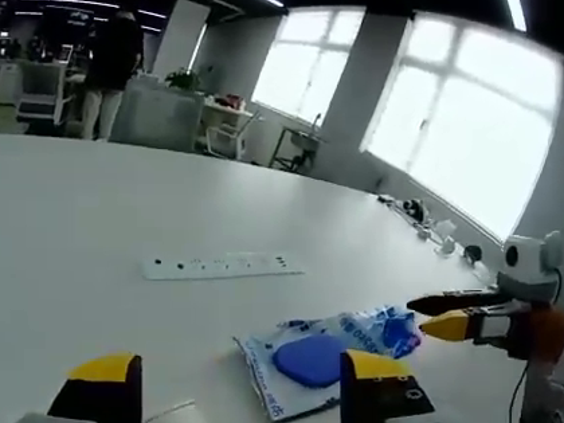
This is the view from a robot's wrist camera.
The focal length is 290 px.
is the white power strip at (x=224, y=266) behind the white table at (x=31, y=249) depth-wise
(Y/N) Y
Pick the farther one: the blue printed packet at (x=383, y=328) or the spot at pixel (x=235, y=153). the spot at pixel (x=235, y=153)
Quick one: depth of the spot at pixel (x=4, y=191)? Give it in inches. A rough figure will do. approx. 13 inches
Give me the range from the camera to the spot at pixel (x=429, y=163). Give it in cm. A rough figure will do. approx. 232 centimeters
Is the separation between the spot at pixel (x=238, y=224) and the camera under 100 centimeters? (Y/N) Y
